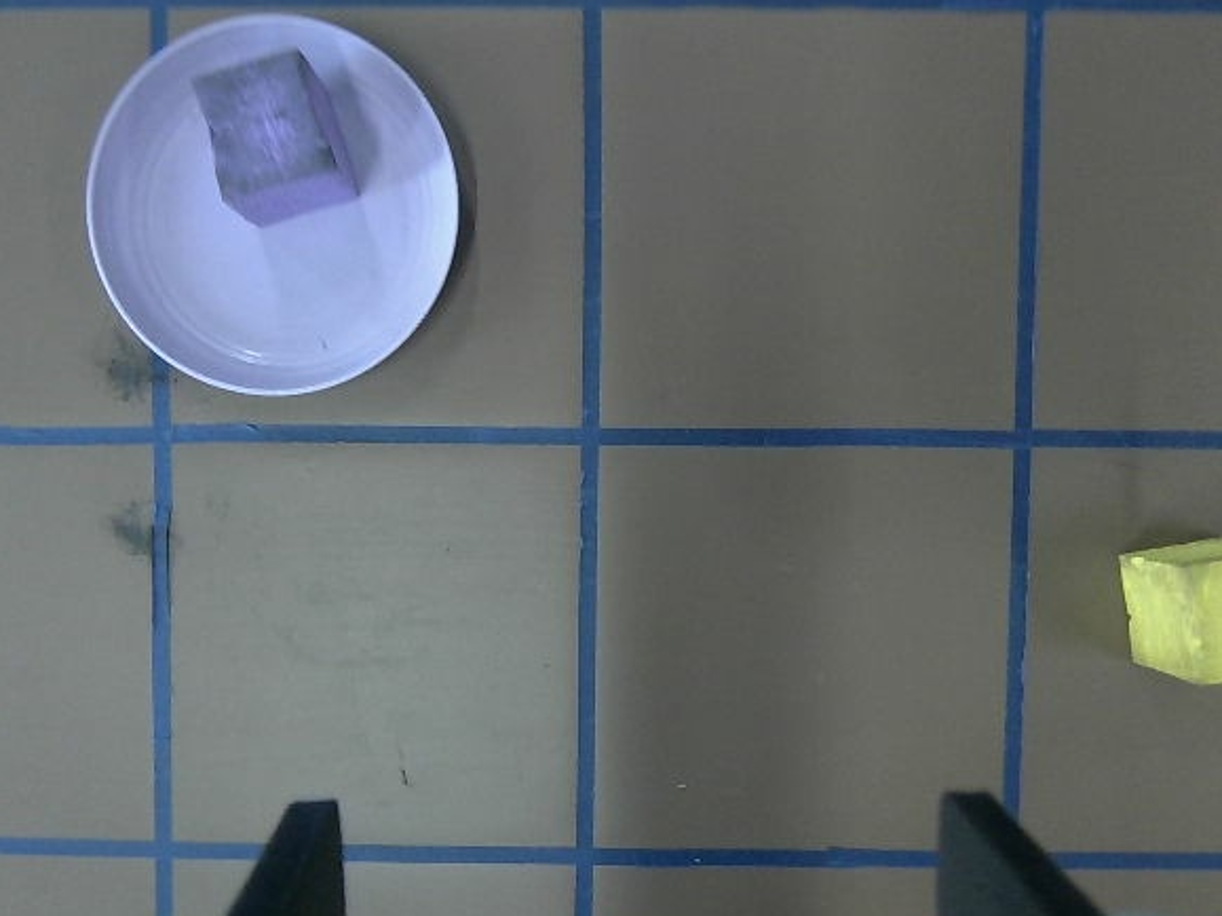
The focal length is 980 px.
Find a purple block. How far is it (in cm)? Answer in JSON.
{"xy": [281, 159], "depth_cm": 47.6}
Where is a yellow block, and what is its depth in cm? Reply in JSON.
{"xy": [1172, 583], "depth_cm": 49.9}
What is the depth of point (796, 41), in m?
0.538
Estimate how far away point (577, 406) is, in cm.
54.7
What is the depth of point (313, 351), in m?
0.542
